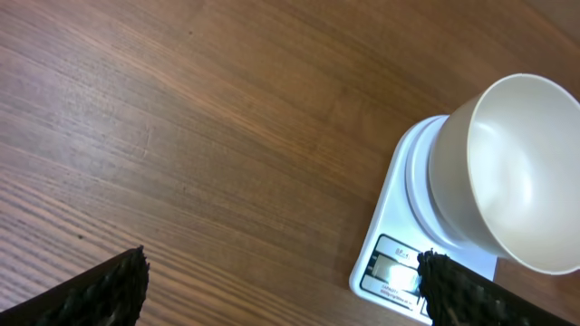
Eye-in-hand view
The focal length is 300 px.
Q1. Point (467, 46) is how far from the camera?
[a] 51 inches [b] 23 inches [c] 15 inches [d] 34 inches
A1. c

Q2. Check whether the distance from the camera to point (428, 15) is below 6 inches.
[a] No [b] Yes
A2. a

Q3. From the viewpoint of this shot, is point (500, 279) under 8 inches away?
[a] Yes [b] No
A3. b

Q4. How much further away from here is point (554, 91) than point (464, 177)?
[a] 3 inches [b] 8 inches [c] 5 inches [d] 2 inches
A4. d

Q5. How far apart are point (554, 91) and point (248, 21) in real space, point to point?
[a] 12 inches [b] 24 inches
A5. a

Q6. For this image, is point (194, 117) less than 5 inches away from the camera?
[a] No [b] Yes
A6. a

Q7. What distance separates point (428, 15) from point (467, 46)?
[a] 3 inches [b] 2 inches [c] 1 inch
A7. a

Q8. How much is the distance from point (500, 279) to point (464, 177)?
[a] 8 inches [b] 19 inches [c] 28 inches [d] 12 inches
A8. a

